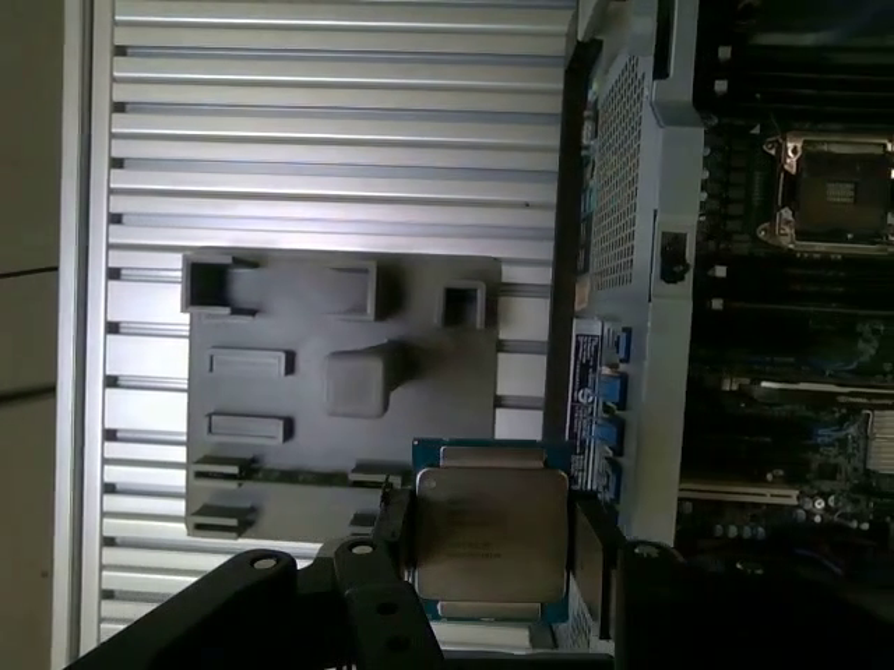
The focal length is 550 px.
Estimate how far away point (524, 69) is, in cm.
37.9
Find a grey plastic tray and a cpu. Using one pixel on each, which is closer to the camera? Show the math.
Grey plastic tray: at (342, 397), depth: about 24.9 cm
Cpu: at (489, 538), depth: about 15.6 cm
Comparison: 15.6 < 24.9
Closer to the camera: cpu
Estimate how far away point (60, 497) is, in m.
0.406
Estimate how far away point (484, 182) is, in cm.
38.4
